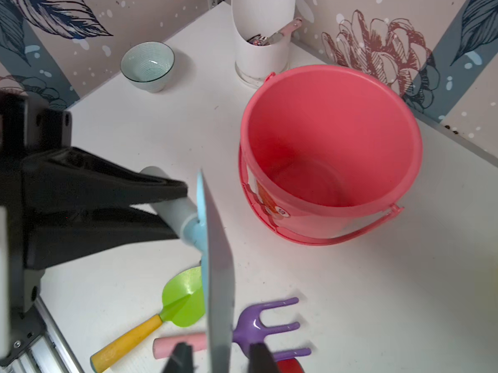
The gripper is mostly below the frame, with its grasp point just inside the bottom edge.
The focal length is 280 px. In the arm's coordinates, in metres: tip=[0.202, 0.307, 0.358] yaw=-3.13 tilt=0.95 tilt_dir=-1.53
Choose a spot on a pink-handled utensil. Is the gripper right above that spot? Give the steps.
Pink-handled utensil: pixel (252, 331)
Spot straight below the gripper: (223, 356)
Error right in the picture ≈ 0.028 m
Error up in the picture ≈ 0.028 m
Picture right, in the arm's axes = (cos(yaw), sin(yaw)) = (cos(-3.13), sin(-3.13)) = (-1.000, -0.012)
Picture up, in the arm's axes = (-sin(yaw), cos(yaw)) = (0.012, -1.000)
Move = error right * picture right + error up * picture up = 0.028 * (-1.000, -0.012) + 0.028 * (0.012, -1.000) = (-0.028, -0.028) m
New position = tip + move = (0.202, 0.307) + (-0.028, -0.028) = (0.174, 0.279) m
Distance to move = sqrt((-0.028)^2 + (-0.028)^2) = 0.040 m
Lined up (within 0.02 m)? 0.040 >= 0.02, so no
